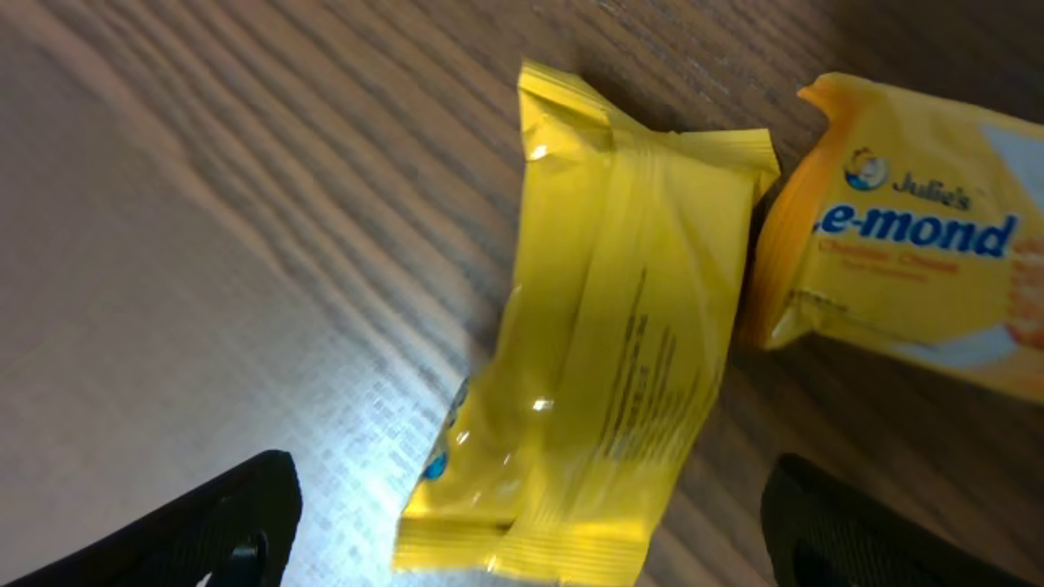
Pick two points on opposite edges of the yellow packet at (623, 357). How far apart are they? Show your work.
Real span: about 4.7 cm
Edge pixels: (502, 325), (717, 383)
Span in the image = sqrt((717 - 502)^2 + (383 - 325)^2) = 223 px
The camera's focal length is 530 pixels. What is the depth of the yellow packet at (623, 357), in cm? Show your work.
Depth = focal length * real span / span in the image = 530 * 4.7 / 223 = 11.2 cm
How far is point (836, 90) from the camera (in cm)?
11.8
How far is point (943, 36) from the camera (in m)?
0.13
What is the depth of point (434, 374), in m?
0.15
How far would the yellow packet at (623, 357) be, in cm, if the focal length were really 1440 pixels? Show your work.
Depth = focal length * real span / span in the image = 1440 * 4.7 / 223 = 30.3 cm
